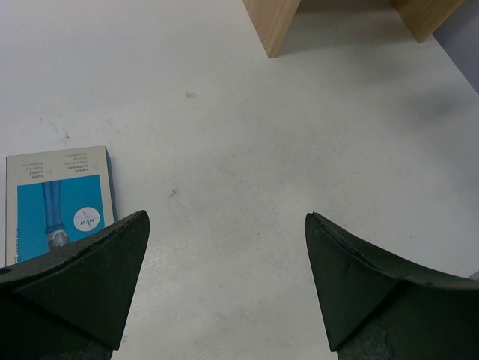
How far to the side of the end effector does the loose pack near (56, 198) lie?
Left by 21.0 centimetres

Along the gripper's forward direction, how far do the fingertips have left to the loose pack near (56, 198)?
Around 11.8 centimetres

